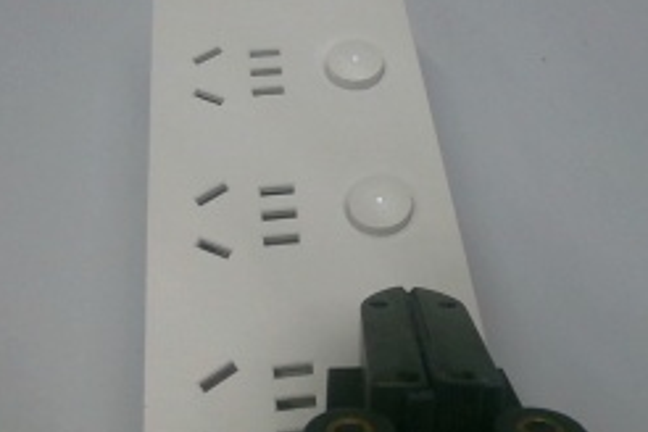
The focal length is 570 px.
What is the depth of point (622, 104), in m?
0.18
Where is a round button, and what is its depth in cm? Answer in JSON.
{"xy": [380, 204], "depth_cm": 12.6}
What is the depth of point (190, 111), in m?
0.14
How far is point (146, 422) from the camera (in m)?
0.11
